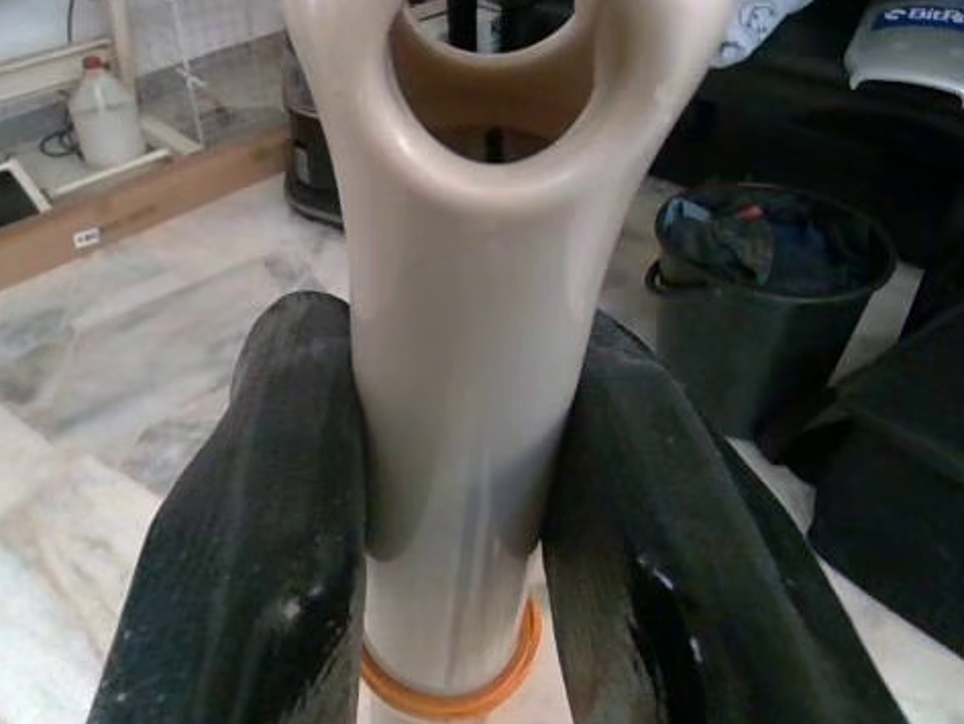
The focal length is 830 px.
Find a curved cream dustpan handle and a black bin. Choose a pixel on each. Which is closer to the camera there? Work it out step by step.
Curved cream dustpan handle: at (475, 260), depth ~ 6.1 cm
Black bin: at (753, 345), depth ~ 98.7 cm
Depths: 6.1 < 98.7
Answer: curved cream dustpan handle
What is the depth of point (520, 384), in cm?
6.9
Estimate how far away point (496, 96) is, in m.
0.067
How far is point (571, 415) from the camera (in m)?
0.078
